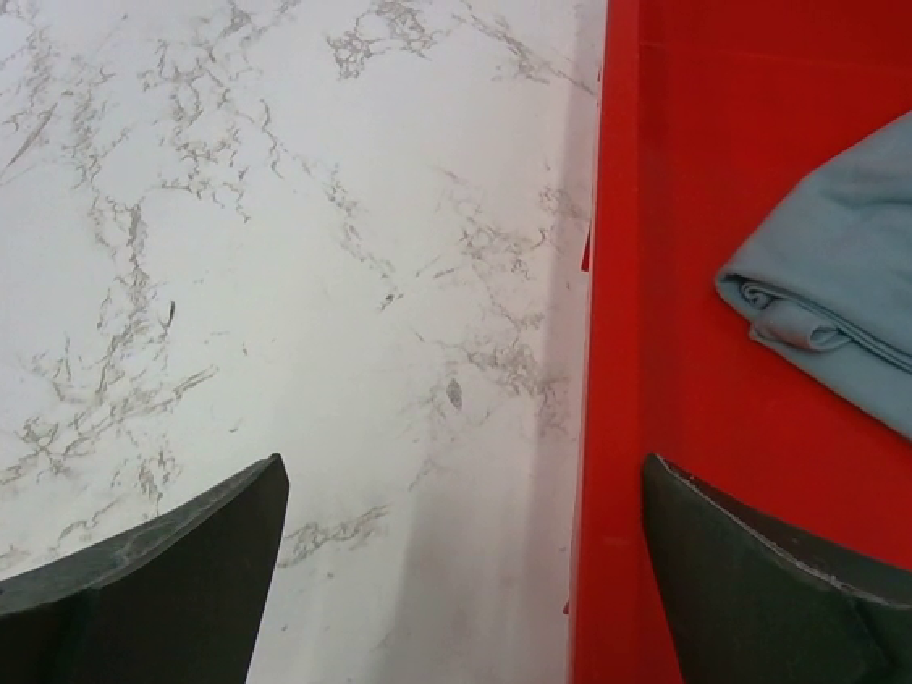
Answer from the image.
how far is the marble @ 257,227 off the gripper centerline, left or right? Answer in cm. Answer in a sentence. The left-right offset of the marble @ 257,227 with respect to the end effector is 9.6 centimetres to the left.
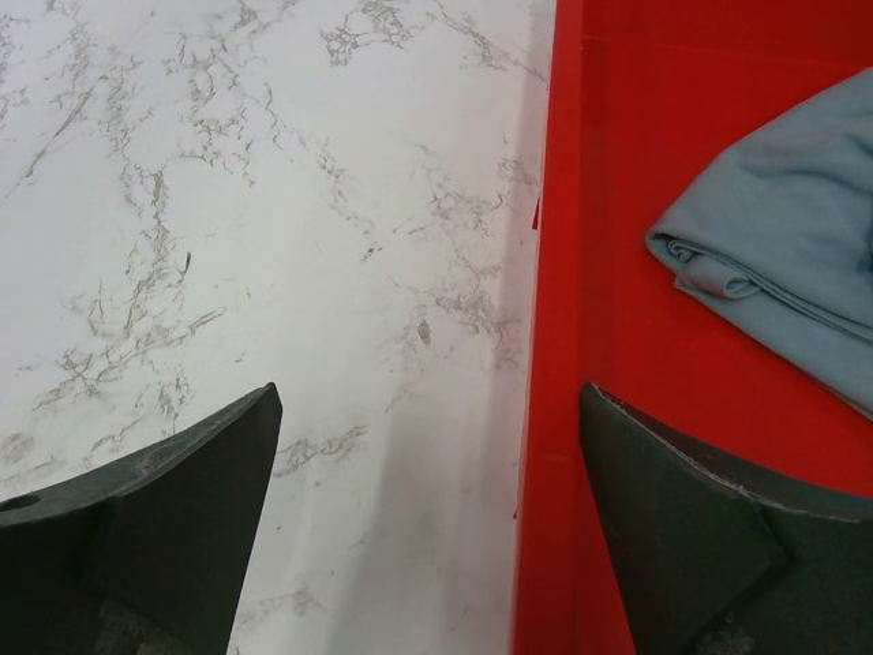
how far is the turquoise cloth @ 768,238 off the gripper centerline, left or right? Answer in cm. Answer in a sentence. The left-right offset of the turquoise cloth @ 768,238 with respect to the end effector is 16.1 centimetres to the right.
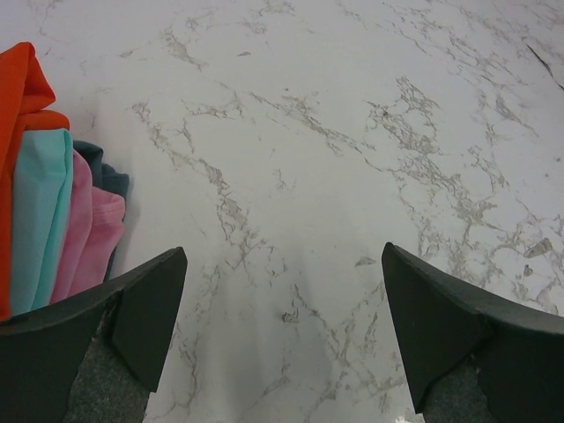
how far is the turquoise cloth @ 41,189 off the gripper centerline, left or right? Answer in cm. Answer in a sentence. The left-right offset of the turquoise cloth @ 41,189 with respect to the end effector is 11.5 centimetres to the left.
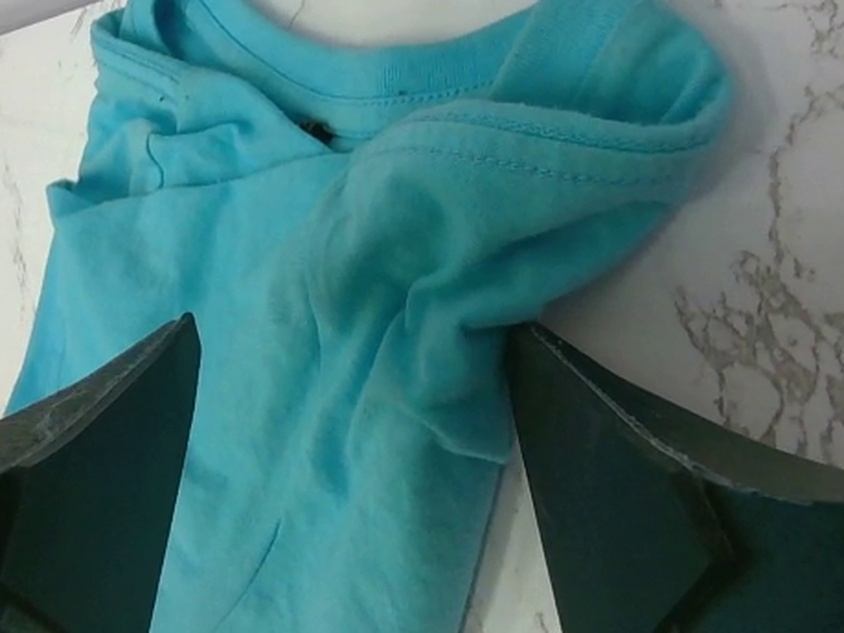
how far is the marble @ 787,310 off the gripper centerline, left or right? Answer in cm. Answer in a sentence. The left-right offset of the marble @ 787,310 with respect to the end effector is 7.4 centimetres to the right.
